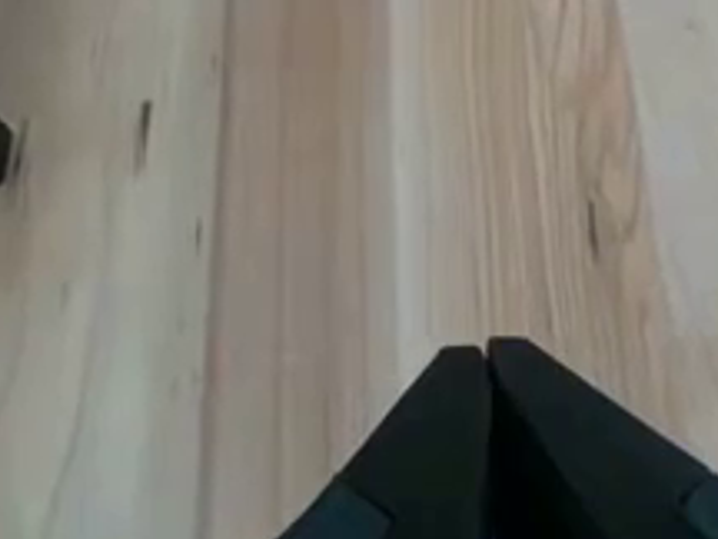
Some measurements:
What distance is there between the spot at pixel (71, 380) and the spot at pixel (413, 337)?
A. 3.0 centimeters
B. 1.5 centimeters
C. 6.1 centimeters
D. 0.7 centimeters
C
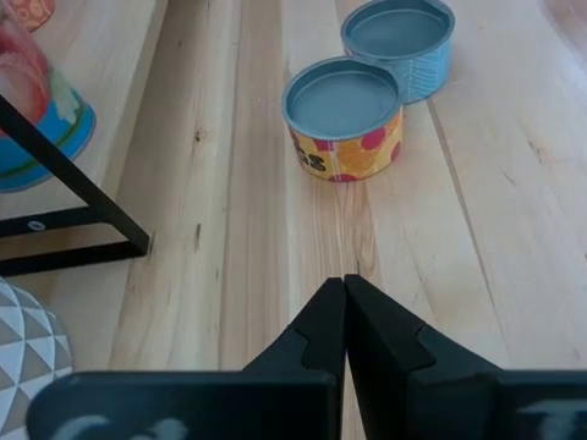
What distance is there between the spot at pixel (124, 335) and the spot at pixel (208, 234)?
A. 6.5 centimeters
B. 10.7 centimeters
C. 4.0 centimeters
A
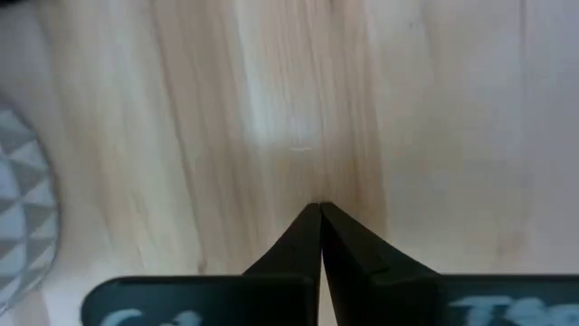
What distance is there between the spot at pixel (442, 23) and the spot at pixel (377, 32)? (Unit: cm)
1.9 centimeters
